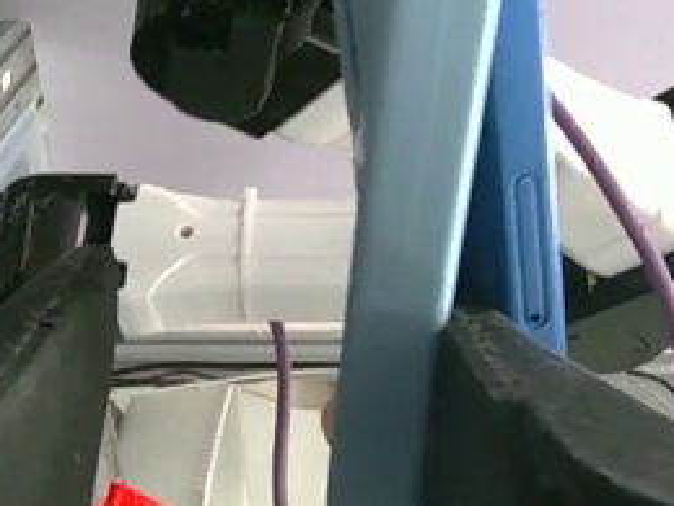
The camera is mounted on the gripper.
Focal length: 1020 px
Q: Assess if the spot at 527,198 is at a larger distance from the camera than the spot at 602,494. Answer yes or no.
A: Yes
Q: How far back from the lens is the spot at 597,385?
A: 0.099 m
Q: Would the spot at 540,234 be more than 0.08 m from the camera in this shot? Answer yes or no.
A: Yes
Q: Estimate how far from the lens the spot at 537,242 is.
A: 0.122 m
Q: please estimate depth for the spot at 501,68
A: 0.113 m
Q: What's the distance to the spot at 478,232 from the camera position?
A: 0.123 m
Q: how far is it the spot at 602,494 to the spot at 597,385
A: 0.032 m
